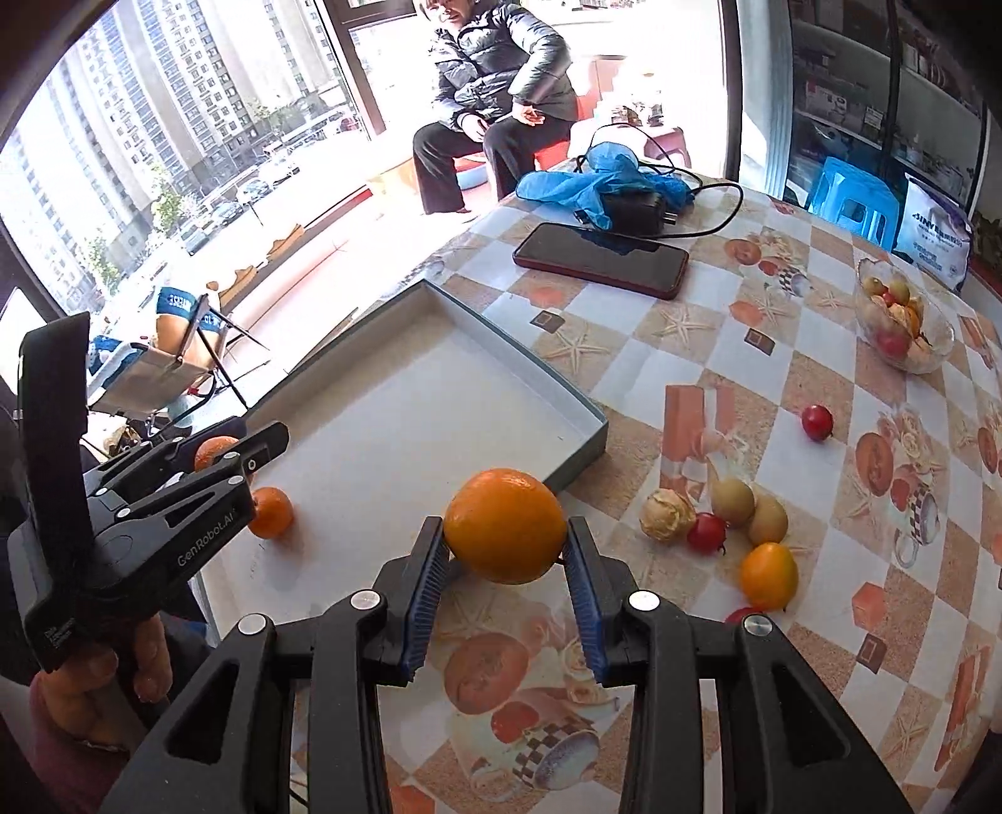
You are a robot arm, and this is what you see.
1. Confirm or deny: the orange located at (505, 525) is wider than 2 cm. Return a boolean.
true
2. Need depth of the orange located at (505, 525) from the camera. Round it.
approximately 10 cm
3. Depth estimate for the tray located at (439, 401), please. Round it.
approximately 28 cm
